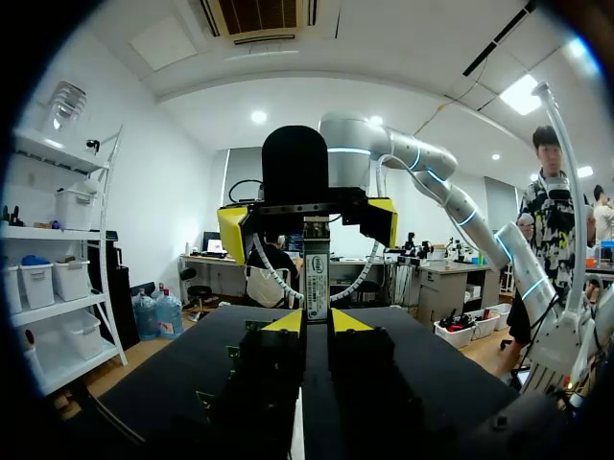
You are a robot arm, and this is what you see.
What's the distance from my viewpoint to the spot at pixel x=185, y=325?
1.72 m
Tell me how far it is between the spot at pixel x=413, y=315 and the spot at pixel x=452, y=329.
0.96 m
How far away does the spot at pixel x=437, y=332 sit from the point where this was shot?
1.47 m
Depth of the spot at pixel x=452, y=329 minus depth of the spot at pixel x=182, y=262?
-1.00 m
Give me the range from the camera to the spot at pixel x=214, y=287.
2.95 m
